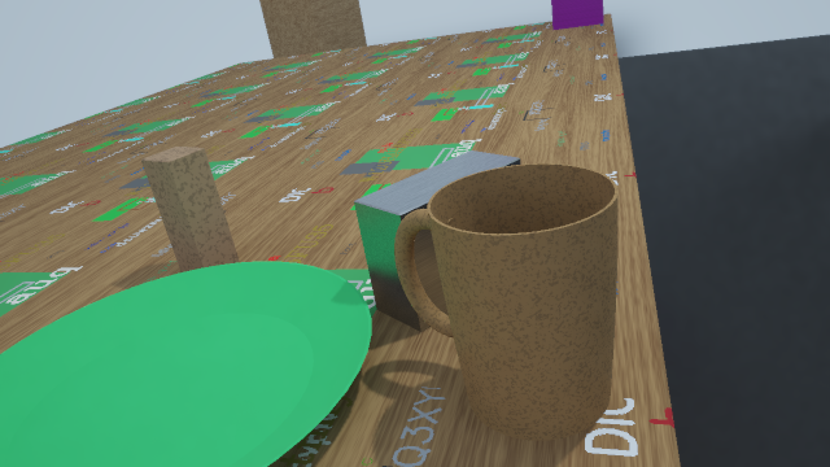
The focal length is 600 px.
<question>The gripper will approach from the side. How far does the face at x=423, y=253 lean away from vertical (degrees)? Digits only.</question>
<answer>0</answer>
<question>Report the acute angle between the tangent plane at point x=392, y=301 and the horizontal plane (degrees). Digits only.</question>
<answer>90</answer>
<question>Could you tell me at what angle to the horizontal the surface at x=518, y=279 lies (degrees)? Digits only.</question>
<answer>88</answer>
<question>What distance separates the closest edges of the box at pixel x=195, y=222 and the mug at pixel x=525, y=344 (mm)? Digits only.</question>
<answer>205</answer>
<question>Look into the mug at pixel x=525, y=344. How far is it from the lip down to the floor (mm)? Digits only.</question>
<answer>96</answer>
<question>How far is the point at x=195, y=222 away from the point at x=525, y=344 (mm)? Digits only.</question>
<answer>299</answer>
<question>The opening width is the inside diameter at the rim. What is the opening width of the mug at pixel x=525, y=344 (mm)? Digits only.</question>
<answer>75</answer>
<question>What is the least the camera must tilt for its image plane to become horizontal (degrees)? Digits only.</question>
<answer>66</answer>
